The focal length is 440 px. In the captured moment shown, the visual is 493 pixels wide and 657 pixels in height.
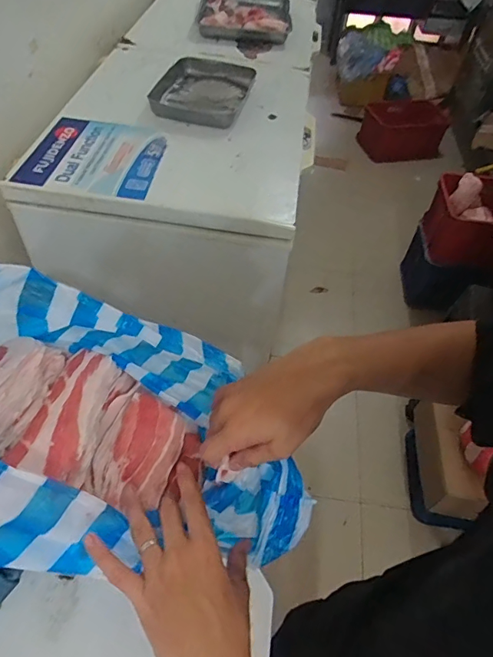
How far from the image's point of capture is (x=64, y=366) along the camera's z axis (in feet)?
1.69

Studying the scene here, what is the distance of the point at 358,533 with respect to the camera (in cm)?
157.0

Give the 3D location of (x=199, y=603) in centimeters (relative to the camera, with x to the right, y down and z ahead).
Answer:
(-3.6, 21.2, 34.0)

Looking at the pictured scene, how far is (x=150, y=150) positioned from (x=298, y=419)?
2.884 feet

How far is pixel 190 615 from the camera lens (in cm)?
33.7

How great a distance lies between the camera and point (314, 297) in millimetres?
2626

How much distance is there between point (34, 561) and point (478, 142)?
263.4 cm

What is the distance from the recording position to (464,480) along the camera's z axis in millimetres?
1263

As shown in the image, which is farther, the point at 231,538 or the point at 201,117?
the point at 201,117

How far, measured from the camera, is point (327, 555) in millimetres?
1531

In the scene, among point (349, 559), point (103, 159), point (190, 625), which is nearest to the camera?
point (190, 625)

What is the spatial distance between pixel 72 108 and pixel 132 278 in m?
0.46

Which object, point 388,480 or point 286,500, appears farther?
point 388,480

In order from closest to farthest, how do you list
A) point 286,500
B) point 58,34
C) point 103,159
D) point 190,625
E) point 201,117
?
1. point 190,625
2. point 286,500
3. point 103,159
4. point 201,117
5. point 58,34

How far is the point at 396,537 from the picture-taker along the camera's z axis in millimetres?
1563

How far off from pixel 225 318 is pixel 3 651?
40.48 inches

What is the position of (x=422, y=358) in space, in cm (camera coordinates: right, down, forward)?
(17.9, 3.1, 44.8)

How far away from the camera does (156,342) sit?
0.47m

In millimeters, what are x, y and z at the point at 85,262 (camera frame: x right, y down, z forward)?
(-441, -182, 1213)

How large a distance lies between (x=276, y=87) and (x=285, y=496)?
1.22 metres

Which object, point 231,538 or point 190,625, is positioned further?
point 231,538

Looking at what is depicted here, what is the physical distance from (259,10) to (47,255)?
114.9 centimetres

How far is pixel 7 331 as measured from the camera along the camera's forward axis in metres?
0.49
